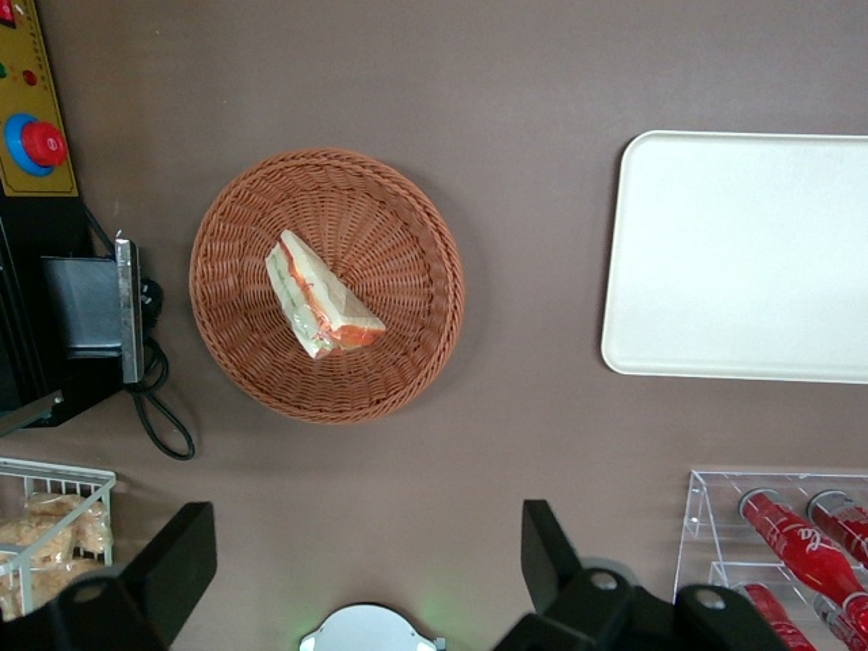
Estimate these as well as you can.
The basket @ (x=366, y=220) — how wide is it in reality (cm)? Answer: Approx. 28.9 centimetres
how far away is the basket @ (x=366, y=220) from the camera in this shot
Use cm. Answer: Approx. 57.0 centimetres
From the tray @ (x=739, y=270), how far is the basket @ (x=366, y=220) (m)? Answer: Approx. 0.415 metres
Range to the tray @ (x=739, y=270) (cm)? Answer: Approx. 57.9 centimetres
